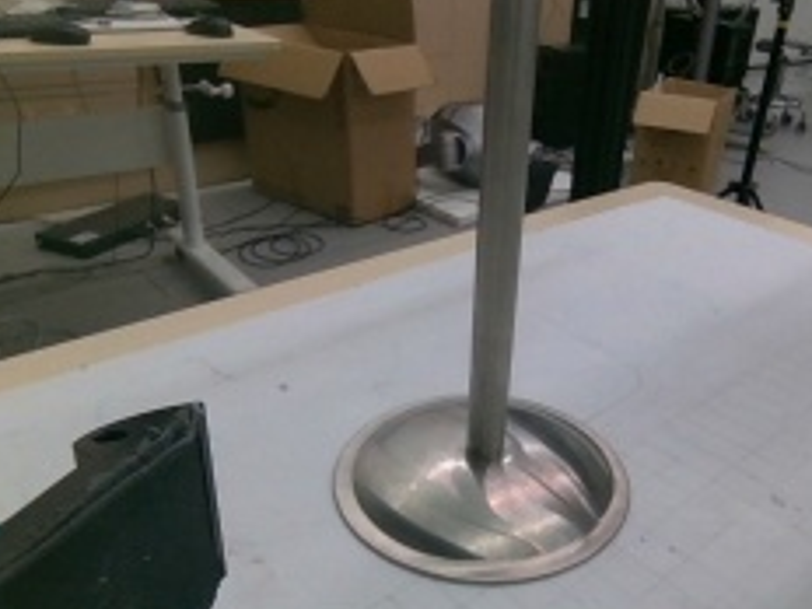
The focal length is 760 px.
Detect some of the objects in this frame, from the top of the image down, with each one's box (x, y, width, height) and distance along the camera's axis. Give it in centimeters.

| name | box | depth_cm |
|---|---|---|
| black computer mouse | [186, 14, 48, 24] | 159.7 |
| black computer mouse | [28, 21, 63, 25] | 140.5 |
| metal rod | [158, 63, 48, 185] | 192.8 |
| cardboard box | [630, 77, 105, 115] | 272.3 |
| round metal bowl | [336, 399, 294, 182] | 37.9 |

